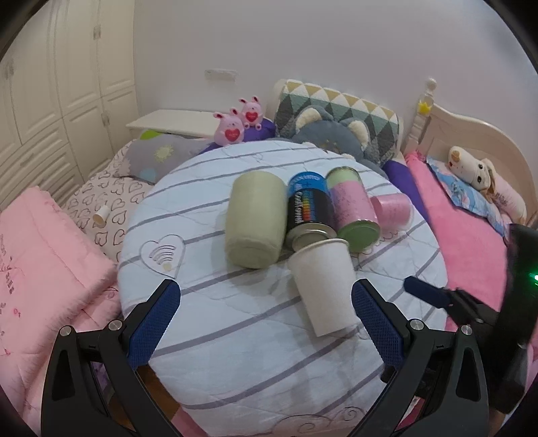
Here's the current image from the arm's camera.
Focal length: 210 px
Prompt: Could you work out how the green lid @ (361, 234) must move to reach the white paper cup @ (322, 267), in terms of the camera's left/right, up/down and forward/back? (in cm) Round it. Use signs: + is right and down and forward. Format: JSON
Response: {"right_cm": -7, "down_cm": 3, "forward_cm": -6}

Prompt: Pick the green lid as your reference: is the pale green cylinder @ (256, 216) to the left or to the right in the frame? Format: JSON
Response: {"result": "left"}

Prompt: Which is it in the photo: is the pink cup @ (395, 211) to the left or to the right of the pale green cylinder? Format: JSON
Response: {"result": "right"}

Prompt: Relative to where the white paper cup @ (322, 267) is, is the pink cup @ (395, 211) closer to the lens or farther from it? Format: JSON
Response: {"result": "farther"}

